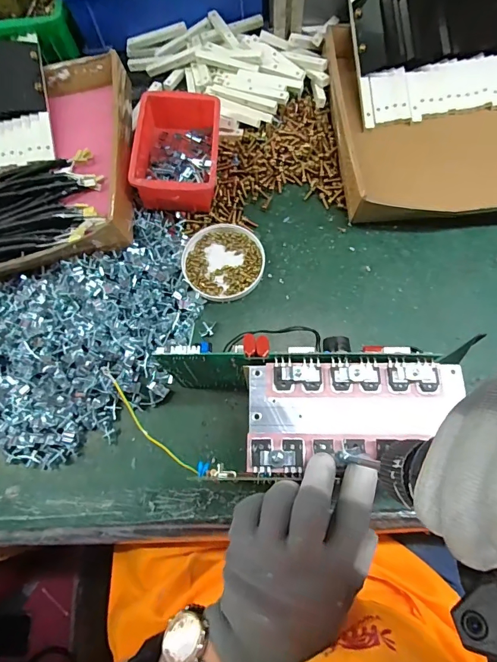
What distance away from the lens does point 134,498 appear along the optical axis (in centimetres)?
40.2

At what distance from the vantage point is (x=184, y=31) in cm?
59.3

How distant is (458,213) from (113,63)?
1.599ft

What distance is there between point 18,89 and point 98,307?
1.106 ft

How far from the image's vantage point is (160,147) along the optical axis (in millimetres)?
512

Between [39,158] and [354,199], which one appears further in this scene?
[39,158]

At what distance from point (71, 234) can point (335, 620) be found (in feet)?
1.44

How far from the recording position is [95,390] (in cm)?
42.8

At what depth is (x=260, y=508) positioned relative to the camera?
0.850 feet

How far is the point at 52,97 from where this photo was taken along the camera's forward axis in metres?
0.55

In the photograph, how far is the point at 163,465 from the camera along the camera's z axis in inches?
16.09

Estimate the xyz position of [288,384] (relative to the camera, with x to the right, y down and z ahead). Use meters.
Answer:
(0.032, 0.043, 0.313)

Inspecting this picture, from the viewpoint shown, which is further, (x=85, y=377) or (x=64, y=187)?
(x=64, y=187)

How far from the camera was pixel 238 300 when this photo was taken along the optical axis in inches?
18.30

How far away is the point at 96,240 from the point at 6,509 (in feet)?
1.00

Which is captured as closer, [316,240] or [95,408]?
[95,408]

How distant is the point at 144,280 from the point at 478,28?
0.57m

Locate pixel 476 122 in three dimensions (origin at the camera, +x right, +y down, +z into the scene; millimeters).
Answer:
(311, -285, 528)

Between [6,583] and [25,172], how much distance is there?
0.69 meters

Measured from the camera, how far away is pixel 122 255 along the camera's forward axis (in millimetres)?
455

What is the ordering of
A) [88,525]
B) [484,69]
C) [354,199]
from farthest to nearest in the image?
[484,69]
[354,199]
[88,525]

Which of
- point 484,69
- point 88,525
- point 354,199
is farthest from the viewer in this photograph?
point 484,69

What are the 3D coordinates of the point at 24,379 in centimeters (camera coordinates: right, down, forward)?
(-24.4, 5.3, 42.3)
